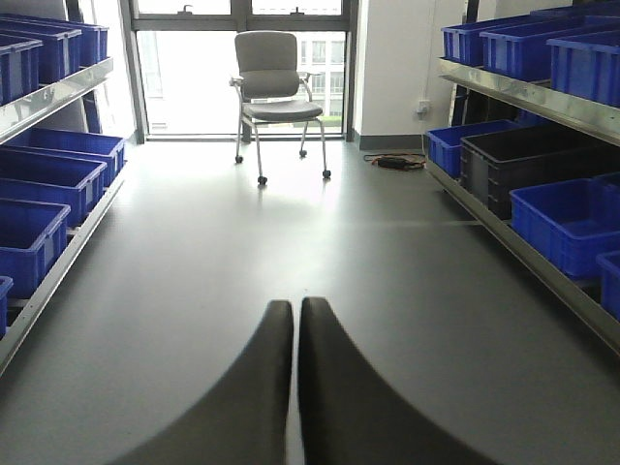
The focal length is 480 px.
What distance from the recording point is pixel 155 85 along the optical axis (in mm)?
3793

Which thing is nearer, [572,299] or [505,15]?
[572,299]

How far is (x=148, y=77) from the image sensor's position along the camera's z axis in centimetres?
376.3

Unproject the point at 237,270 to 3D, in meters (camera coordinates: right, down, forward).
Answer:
(-0.256, 0.251, 1.987)

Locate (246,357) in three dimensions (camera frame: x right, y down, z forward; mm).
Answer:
(-10, 27, 88)

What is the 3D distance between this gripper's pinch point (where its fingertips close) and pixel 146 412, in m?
1.37

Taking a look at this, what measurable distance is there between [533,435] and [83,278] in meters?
1.67

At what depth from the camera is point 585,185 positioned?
182.0 centimetres

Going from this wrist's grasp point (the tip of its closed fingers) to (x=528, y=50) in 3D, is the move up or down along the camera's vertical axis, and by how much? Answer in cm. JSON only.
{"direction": "up", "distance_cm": 60.9}

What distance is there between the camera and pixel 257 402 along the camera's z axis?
73 millimetres

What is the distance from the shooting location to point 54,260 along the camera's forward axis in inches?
63.60

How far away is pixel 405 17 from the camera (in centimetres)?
329.5

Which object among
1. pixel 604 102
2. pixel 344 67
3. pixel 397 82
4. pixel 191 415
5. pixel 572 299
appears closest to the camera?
pixel 191 415

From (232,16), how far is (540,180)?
2.61m

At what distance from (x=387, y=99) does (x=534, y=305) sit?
7.026ft

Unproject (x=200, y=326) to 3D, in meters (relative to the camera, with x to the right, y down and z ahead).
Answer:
(-0.342, 0.402, 1.651)

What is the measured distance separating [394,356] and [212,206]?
1.43 m

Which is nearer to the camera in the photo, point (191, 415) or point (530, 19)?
point (191, 415)

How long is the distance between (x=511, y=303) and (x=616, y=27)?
3.569ft

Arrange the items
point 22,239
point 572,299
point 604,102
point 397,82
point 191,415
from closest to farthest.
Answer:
point 191,415 → point 604,102 → point 572,299 → point 22,239 → point 397,82

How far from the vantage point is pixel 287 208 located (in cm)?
257.5

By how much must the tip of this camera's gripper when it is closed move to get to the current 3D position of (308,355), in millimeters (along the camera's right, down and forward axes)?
(2, -1, -24)

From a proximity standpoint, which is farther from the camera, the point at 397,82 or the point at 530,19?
the point at 397,82

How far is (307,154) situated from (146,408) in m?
2.38

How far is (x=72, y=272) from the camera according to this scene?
1989 mm

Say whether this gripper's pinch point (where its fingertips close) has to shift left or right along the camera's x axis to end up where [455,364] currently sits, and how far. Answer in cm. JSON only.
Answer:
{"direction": "right", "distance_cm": 48.1}

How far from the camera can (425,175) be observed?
3021 mm
